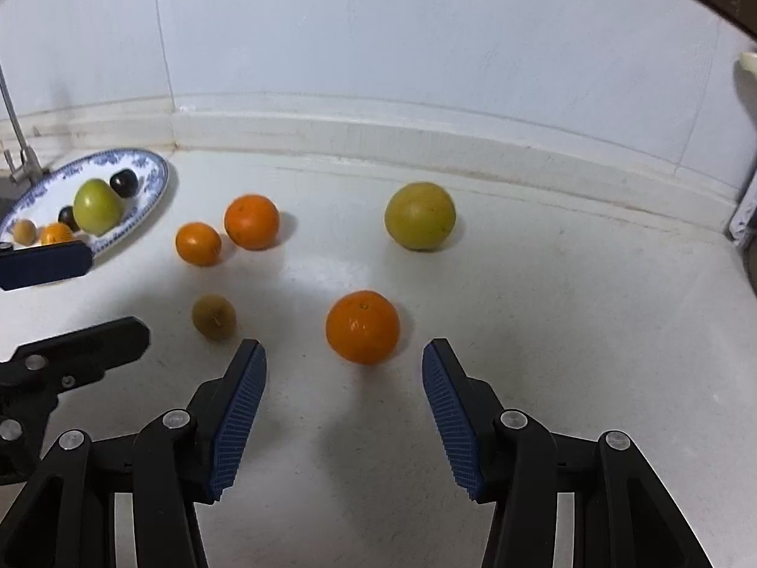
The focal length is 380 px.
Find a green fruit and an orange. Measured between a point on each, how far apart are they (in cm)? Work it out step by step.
Green fruit: at (421, 213), depth ~ 24.8 cm
Orange: at (363, 320), depth ~ 19.0 cm
Gap across the image ~ 7.3 cm
Depth gap = 24.8 - 19.0 = 5.8 cm
Distance = sqrt(gap across the image**2 + depth gap**2) = sqrt(7.3**2 + 5.8**2) = 9.3 cm
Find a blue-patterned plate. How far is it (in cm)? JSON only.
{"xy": [42, 202], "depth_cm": 32.4}
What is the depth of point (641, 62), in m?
0.239
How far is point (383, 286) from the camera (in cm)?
24.9
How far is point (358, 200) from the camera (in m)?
0.323
